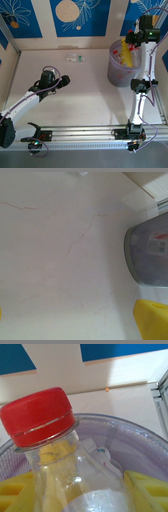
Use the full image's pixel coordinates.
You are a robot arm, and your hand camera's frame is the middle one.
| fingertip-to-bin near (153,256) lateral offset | right: 23.7 centimeters |
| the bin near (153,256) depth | 36.8 centimeters |
